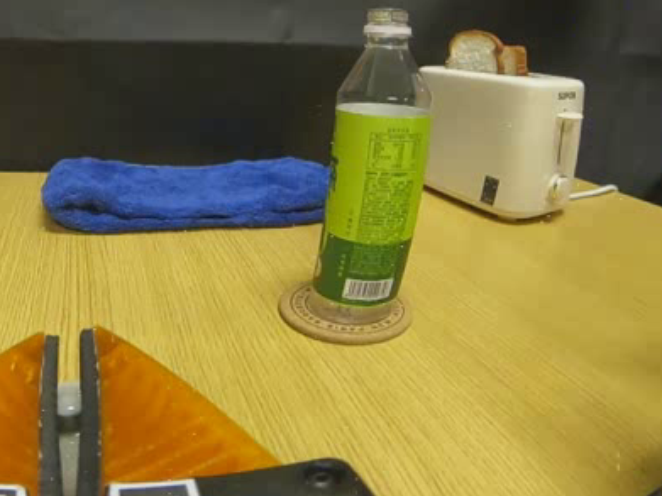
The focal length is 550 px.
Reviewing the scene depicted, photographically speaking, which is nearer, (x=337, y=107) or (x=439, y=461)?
(x=439, y=461)

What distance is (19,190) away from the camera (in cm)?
48.9

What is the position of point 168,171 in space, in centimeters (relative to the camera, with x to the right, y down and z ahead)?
(-16.5, -8.8, 52.5)

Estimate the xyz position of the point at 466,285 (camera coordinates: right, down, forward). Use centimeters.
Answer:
(10.5, 3.6, 40.3)

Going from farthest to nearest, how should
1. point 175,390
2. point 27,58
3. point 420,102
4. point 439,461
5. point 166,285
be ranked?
point 27,58
point 166,285
point 420,102
point 439,461
point 175,390

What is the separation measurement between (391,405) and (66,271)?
244 millimetres

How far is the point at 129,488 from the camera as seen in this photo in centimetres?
8.0

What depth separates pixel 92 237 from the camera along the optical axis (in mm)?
416

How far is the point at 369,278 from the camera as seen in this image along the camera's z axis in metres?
0.316

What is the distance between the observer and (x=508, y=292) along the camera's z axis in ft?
1.295

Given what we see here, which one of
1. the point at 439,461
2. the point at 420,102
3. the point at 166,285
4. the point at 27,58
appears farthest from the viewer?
the point at 27,58

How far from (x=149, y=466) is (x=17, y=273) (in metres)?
0.300

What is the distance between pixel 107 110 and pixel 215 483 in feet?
1.847

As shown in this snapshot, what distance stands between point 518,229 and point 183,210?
0.331 m

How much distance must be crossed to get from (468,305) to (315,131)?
1.207ft

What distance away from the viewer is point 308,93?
627 millimetres

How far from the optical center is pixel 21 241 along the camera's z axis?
15.02 inches

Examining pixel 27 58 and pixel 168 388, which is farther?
pixel 27 58

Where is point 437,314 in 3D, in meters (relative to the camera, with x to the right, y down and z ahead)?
(0.075, 0.051, 0.359)

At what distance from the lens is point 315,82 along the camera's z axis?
24.58 inches

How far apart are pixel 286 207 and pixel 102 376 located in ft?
1.258

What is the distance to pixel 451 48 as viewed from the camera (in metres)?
0.595

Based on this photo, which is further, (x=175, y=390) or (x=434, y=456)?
(x=434, y=456)
